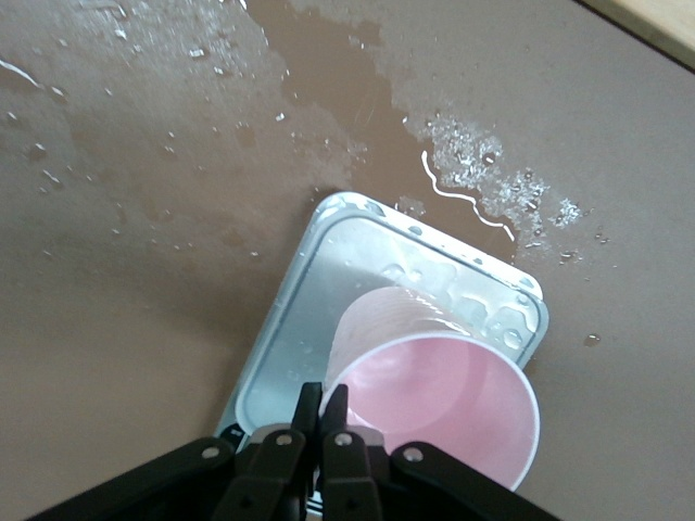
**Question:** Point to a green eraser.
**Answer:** This image doesn't seem to have a green eraser in it.

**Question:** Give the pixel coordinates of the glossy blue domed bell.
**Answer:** No glossy blue domed bell in view, so I can't say.

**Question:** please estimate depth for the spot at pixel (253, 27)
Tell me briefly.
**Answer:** The camera is 22.0 centimetres from the spot at pixel (253, 27).

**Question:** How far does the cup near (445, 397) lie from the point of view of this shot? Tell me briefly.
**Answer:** Close to 19.8 centimetres.

